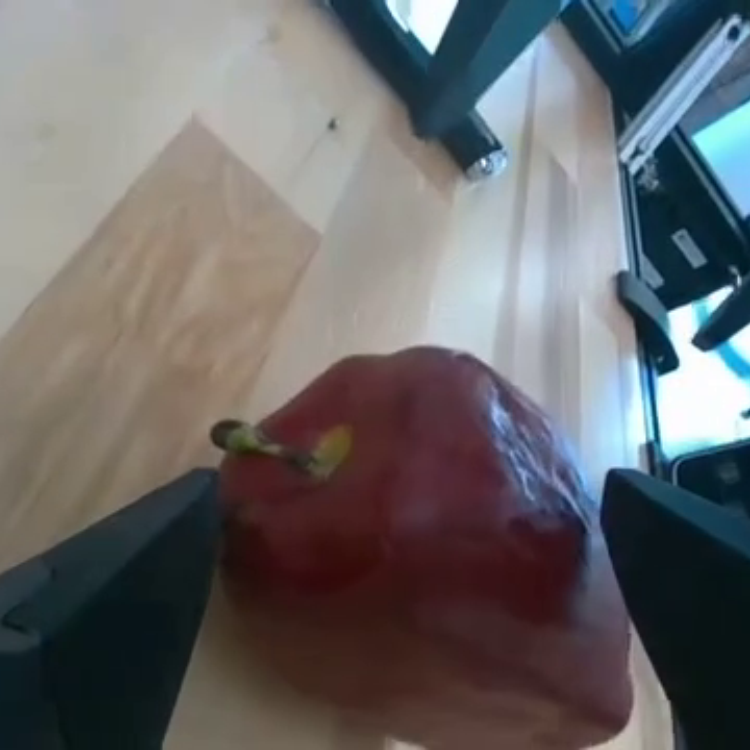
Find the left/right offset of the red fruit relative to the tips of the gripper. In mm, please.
left by 2
